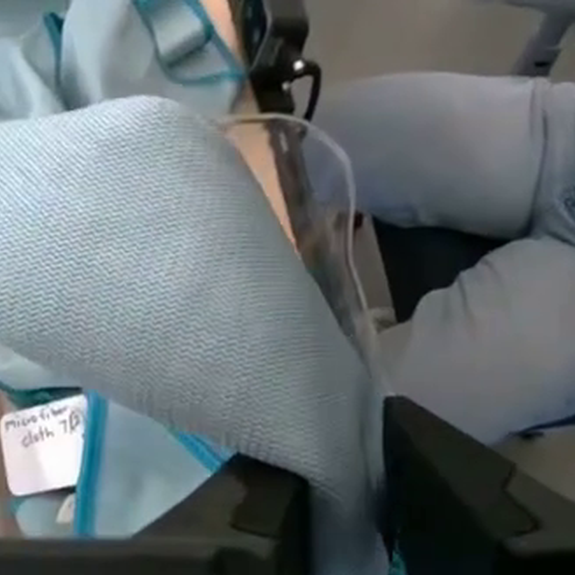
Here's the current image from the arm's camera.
### Which way and how far, on each of its three axes, should the hand travel to reach the pale blue microfiber towel located at (x=78, y=227)?
4.0cm left; 4.1cm up; 2.0cm back.

